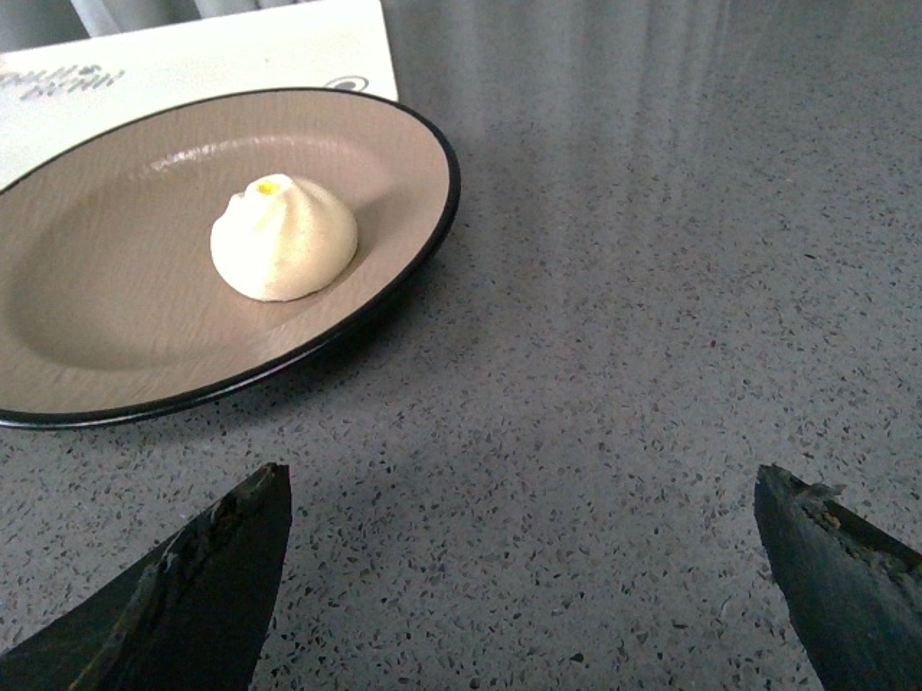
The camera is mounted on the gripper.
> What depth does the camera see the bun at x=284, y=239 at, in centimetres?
21 centimetres
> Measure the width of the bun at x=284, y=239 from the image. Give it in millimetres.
50 millimetres
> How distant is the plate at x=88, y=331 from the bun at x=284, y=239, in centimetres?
9 centimetres
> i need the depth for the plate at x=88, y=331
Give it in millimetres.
232 millimetres
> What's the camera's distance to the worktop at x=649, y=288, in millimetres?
249 millimetres
